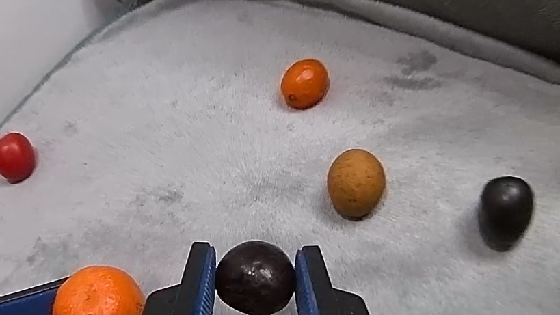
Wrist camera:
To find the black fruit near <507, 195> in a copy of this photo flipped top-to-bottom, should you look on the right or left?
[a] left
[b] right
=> b
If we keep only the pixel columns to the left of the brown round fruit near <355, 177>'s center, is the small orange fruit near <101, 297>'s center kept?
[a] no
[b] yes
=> b
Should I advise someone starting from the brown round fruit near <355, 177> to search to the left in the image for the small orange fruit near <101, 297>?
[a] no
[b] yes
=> b
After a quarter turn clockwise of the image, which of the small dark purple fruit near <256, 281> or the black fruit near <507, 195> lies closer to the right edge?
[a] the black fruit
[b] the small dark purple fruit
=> a
